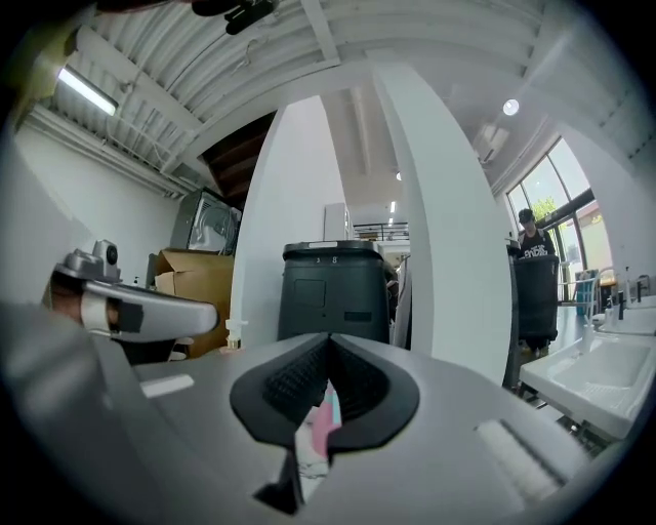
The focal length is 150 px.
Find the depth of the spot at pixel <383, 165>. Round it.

About 4.9 m.

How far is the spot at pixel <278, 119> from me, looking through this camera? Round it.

About 0.9 m.

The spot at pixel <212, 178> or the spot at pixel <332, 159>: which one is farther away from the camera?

The spot at pixel <332, 159>.

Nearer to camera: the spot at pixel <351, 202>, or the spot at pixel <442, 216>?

The spot at pixel <442, 216>.

